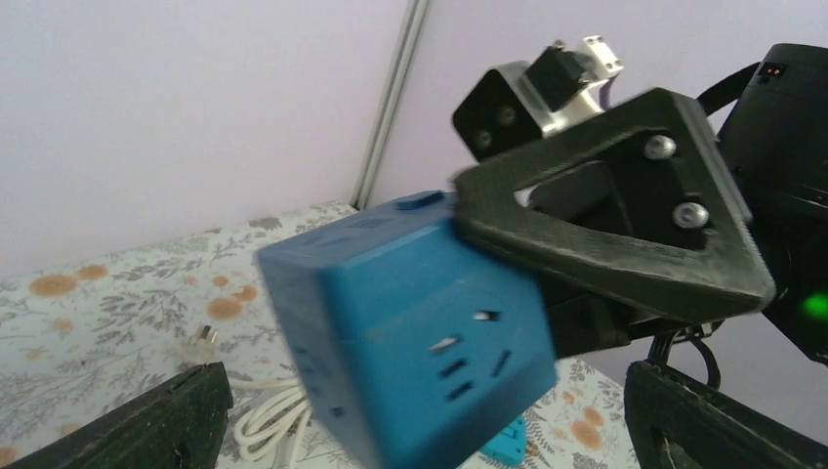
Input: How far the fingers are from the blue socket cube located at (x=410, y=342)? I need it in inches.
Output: 0.5
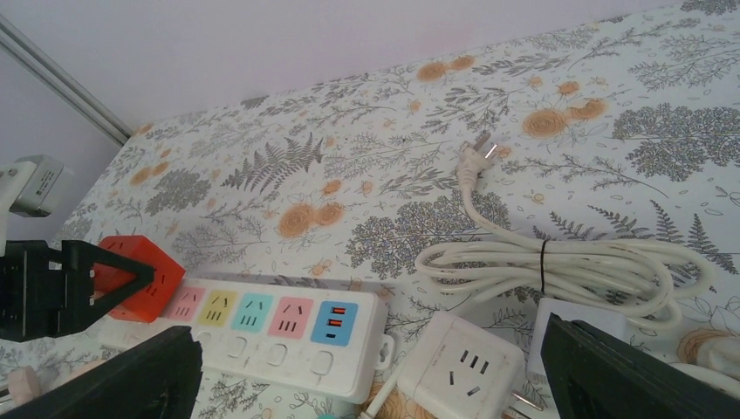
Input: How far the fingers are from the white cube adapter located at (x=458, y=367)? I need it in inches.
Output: 5.5
